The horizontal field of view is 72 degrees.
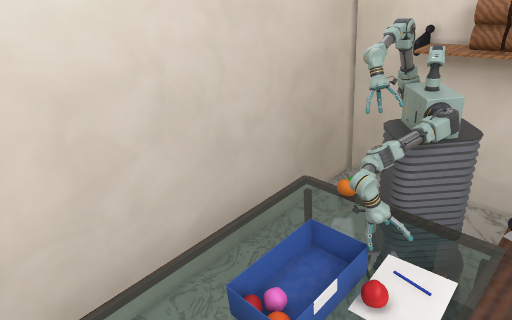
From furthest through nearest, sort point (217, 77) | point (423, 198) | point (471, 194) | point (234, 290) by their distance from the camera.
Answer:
1. point (471, 194)
2. point (217, 77)
3. point (423, 198)
4. point (234, 290)

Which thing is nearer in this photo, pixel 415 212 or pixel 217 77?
pixel 415 212

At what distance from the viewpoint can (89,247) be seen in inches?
74.01

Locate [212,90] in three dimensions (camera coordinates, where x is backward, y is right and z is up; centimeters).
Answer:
(-217.3, -26.7, 42.7)

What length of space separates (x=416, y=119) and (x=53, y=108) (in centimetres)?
168.3

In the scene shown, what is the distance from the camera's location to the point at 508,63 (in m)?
2.38

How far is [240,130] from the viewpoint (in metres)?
2.44

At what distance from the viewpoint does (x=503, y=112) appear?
8.219 ft

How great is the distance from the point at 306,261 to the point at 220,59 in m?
1.31

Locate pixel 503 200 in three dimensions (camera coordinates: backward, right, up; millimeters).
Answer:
(-2729, 1907, -312)

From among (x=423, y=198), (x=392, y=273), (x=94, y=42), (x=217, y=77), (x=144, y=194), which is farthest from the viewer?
(x=217, y=77)

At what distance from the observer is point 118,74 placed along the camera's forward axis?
1741 millimetres

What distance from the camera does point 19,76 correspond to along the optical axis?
1457mm

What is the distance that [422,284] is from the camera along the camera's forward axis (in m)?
1.30

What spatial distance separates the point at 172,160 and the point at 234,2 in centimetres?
101.2

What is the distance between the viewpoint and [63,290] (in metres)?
1.84

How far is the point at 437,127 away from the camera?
1481mm

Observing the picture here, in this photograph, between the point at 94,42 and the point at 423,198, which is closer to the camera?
the point at 94,42

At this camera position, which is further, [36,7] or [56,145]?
[56,145]

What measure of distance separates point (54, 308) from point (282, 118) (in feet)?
6.15

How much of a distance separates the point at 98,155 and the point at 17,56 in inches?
21.82

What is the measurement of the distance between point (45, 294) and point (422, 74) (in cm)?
291.9

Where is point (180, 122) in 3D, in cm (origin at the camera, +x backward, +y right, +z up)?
(-207.2, -44.2, 21.9)
